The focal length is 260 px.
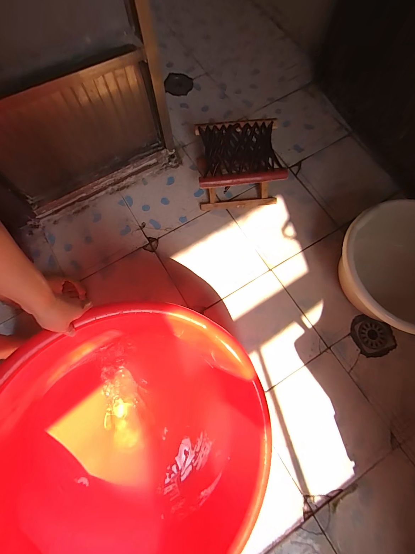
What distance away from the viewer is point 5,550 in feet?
1.632

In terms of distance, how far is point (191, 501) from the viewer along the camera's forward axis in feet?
2.034

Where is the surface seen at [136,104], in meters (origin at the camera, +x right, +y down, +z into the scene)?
(-0.225, -0.544, 0.822)

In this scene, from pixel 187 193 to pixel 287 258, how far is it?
1.431 ft

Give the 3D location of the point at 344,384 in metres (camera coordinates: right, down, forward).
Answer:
(0.406, 0.317, 0.770)

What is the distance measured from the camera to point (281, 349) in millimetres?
797

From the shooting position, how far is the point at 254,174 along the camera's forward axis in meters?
0.791

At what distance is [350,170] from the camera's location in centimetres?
98.0

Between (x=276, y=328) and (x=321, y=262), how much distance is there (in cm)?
28.1

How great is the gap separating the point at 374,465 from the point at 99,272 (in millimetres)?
992

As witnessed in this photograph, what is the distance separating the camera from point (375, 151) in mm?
1045

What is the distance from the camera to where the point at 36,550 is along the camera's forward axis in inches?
20.14

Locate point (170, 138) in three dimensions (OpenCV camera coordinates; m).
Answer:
(-0.134, -0.501, 0.939)

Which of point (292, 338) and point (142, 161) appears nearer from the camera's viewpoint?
point (292, 338)

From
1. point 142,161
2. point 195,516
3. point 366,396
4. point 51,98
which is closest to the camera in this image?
point 195,516

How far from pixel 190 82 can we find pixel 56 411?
1365 millimetres

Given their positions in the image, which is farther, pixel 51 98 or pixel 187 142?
pixel 187 142

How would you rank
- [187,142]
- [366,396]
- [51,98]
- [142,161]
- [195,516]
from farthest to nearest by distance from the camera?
[187,142] > [142,161] > [366,396] > [51,98] > [195,516]

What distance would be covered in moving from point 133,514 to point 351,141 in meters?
1.387

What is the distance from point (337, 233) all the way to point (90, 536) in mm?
1056

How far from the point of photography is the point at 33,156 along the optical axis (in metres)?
0.788

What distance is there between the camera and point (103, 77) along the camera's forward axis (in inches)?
26.63

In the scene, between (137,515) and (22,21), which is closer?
(137,515)
